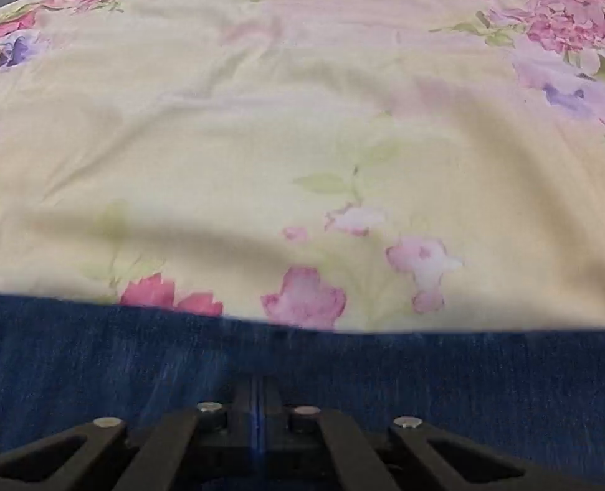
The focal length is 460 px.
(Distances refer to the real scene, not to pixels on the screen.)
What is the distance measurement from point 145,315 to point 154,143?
0.354 feet

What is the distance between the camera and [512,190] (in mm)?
187

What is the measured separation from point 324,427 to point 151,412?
2.78 inches

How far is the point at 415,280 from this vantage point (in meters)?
0.164

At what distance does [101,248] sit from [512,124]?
20.5 centimetres

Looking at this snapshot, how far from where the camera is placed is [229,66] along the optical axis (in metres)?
0.284

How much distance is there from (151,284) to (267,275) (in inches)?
1.80

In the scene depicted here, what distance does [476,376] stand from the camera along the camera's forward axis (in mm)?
134

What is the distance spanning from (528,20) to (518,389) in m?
0.309

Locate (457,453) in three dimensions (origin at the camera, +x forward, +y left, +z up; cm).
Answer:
(7.7, -3.0, -3.8)

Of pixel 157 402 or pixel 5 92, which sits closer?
pixel 157 402

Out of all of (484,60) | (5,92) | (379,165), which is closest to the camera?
(379,165)

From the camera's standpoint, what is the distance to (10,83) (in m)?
0.333

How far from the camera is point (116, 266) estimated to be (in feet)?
0.598

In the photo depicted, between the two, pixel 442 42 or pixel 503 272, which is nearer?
pixel 503 272

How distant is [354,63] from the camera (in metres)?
0.271

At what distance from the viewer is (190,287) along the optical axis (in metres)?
0.174

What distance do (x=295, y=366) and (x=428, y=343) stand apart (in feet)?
0.143

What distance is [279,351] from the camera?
148mm

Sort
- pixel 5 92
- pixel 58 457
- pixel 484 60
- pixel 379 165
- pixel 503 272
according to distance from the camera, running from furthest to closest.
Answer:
pixel 5 92
pixel 484 60
pixel 379 165
pixel 503 272
pixel 58 457

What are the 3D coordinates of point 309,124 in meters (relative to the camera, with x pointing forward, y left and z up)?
(0.232, -0.004, 0.061)

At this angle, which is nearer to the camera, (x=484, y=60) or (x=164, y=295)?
(x=164, y=295)

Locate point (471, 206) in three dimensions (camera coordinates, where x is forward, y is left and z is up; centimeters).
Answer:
(18.4, -7.0, 1.7)
